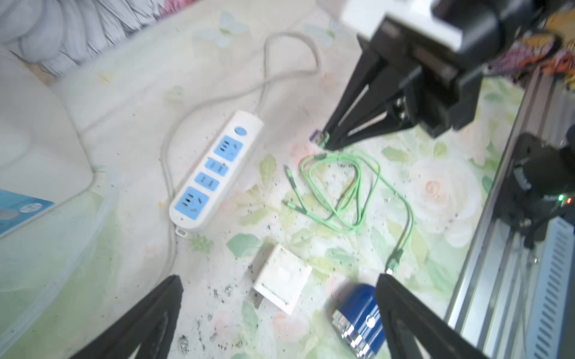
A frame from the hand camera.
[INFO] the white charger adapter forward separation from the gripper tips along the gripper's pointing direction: 10.1 centimetres
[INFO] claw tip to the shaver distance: 19.1 centimetres
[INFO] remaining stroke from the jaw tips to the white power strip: 20.1 centimetres
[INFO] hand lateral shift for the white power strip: Left 9.1 centimetres
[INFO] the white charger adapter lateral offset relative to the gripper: Right 0.2 centimetres
